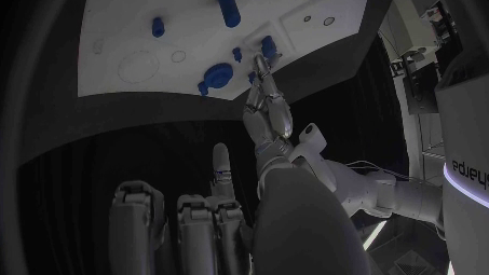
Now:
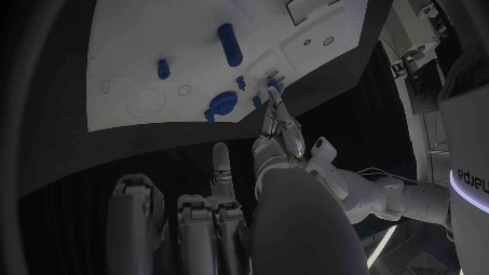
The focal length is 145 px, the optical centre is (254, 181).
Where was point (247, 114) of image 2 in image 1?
[242, 92]
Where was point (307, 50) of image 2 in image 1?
[306, 27]
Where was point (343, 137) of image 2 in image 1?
[338, 128]
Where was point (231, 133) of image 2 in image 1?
[225, 111]
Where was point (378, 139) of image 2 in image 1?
[372, 134]
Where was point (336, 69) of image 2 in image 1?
[335, 54]
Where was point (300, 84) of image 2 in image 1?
[298, 65]
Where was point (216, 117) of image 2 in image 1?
[210, 90]
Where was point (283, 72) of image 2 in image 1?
[281, 49]
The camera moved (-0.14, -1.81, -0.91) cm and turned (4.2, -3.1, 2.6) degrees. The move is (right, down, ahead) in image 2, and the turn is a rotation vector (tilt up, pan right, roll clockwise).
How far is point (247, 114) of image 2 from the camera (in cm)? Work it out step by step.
Match in image 1: (242, 92)
Lens distortion: too large to triangulate
Depth ≈ 44.1 cm
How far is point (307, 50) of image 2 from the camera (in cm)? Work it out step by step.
Match in image 1: (306, 27)
Lens distortion: too large to triangulate
Depth ≈ 21.3 cm
